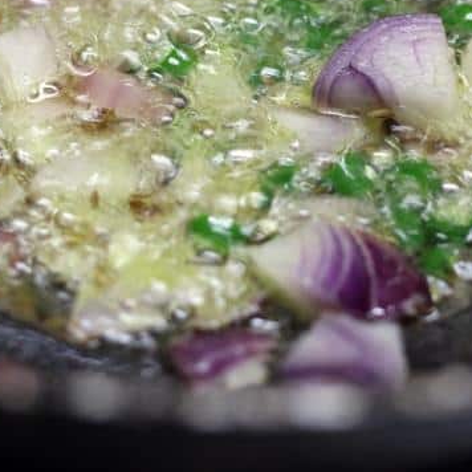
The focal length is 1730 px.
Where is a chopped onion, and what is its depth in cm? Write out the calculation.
Pixel: (342, 272)
Endpoints: (249, 249), (428, 293)
Span in the image = sqrt((428 - 249)^2 + (293 - 249)^2) = 184 px
Real span: about 3.0 cm
Depth = focal length * real span / span in the image = 1730 * 3.0 / 184 = 28.2 cm
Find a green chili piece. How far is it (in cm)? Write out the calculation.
Pixel: (216, 232)
Endpoints: (187, 224), (244, 240)
Span in the image = sqrt((244 - 187)^2 + (240 - 224)^2) = 59 px
Real span: about 1.0 cm
Depth = focal length * real span / span in the image = 1730 * 1.0 / 59 = 29.3 cm
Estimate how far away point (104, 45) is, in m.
0.327
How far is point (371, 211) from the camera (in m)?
0.298
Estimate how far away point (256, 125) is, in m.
0.314
